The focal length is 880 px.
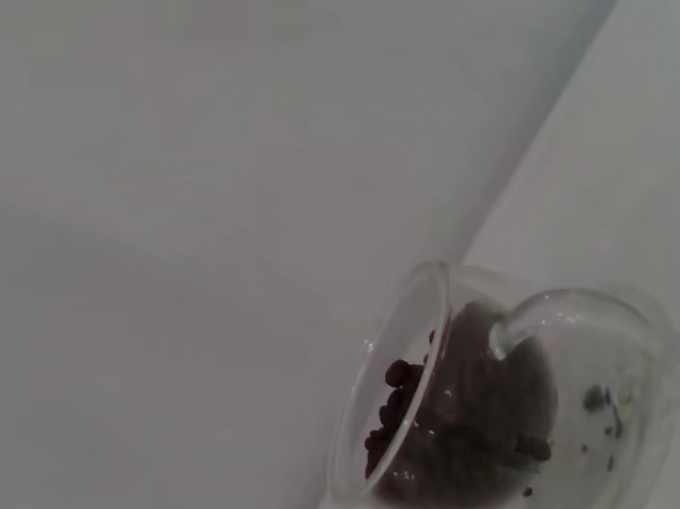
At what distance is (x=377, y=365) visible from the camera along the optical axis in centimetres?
33.9

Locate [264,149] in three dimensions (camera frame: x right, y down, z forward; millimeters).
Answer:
(-45, -63, 528)

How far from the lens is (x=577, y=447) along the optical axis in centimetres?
29.6

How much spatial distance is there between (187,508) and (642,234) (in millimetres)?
384

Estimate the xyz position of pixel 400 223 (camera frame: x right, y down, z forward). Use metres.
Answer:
(0.038, -0.019, 0.548)

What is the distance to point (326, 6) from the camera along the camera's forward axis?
0.501 m

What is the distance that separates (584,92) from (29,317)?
356 millimetres

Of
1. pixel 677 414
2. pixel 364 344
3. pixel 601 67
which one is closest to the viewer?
pixel 677 414

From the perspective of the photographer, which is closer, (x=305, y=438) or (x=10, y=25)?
(x=10, y=25)

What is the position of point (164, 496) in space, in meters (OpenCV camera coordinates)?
(-0.118, 0.162, 0.599)

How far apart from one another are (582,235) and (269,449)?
11.36 inches

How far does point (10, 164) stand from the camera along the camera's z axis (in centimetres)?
52.3

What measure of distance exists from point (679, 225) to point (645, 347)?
52 mm

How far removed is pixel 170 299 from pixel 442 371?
32.3 cm

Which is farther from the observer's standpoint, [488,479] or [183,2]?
[183,2]

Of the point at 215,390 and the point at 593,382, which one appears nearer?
the point at 593,382

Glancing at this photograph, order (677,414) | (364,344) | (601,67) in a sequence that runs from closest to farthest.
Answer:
(677,414) < (601,67) < (364,344)

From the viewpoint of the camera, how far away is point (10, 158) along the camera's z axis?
0.521 meters

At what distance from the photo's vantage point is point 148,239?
1.780 feet

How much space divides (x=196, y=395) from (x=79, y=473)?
95mm

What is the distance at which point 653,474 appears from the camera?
271mm

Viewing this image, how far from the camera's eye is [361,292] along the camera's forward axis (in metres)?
0.562

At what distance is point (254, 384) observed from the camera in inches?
22.78
